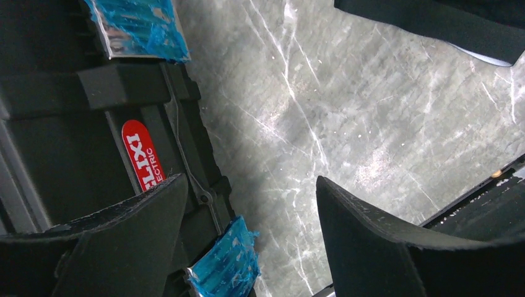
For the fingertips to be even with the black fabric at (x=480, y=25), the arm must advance 151 millimetres.
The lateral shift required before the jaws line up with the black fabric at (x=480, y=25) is 195 millimetres right.
